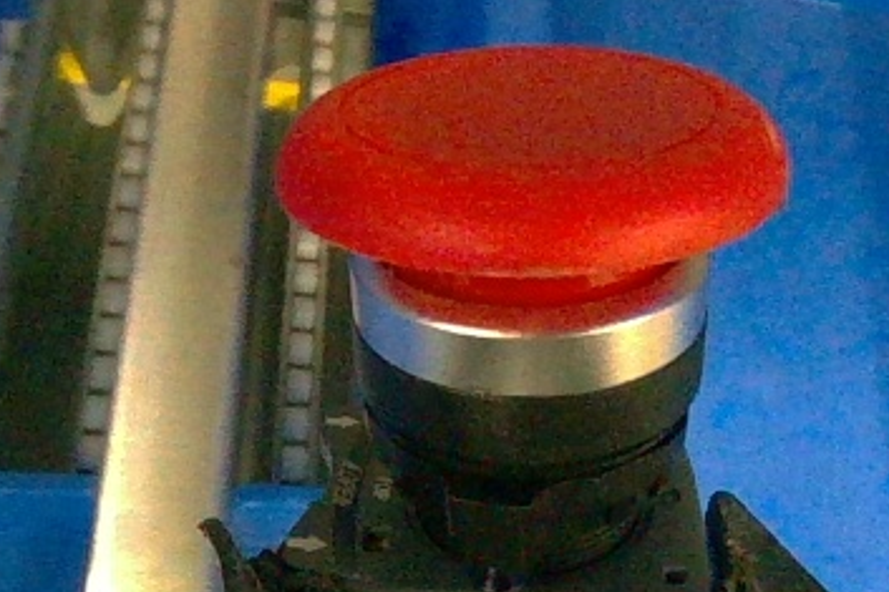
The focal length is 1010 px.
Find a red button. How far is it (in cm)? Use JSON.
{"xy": [512, 175], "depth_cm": 6.9}
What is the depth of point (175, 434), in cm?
28.1
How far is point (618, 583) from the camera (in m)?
0.08
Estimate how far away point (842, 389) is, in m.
0.40
